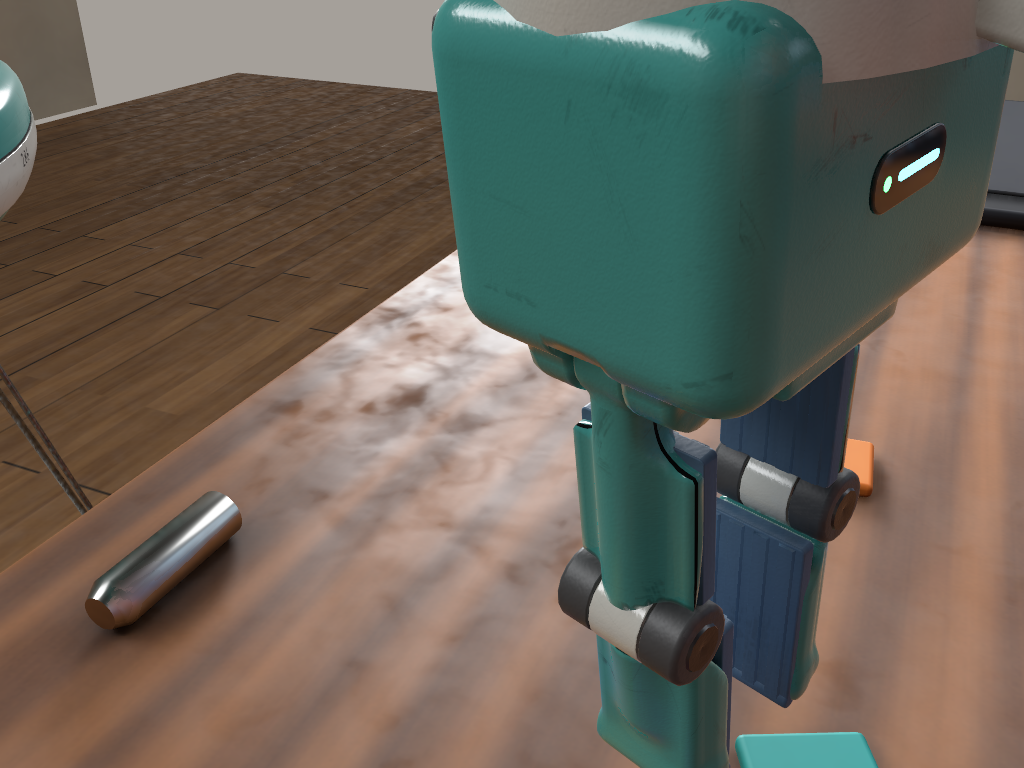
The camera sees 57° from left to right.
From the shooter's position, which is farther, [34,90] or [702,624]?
[34,90]

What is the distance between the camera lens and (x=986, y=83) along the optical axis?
0.127m

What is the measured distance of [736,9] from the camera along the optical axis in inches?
3.62

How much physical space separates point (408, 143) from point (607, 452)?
167.51 inches

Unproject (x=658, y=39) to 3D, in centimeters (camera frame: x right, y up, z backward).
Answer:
(1.5, 3.5, -9.5)

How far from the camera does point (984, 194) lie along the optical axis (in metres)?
0.141

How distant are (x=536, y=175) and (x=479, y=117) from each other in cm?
1.1

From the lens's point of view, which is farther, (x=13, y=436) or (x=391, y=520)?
(x=13, y=436)

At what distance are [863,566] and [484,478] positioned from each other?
0.633 ft

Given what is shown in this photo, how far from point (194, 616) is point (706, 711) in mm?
299

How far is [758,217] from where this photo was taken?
0.323 ft

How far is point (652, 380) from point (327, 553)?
0.356 m

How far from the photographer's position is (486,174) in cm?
12.1

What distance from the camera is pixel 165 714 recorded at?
360mm

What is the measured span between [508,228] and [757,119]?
39 millimetres

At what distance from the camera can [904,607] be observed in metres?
0.415

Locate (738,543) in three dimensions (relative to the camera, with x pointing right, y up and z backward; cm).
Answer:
(4.5, -3.2, -18.7)

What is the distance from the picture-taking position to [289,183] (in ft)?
12.021

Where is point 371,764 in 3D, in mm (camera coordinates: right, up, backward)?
(-51, -138, -340)

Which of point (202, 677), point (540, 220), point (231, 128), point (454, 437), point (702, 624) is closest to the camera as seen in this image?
point (540, 220)

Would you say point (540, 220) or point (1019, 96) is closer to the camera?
point (540, 220)

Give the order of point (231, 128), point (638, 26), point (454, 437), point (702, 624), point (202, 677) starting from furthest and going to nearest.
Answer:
1. point (231, 128)
2. point (454, 437)
3. point (202, 677)
4. point (702, 624)
5. point (638, 26)

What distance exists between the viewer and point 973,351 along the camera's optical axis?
64.1cm
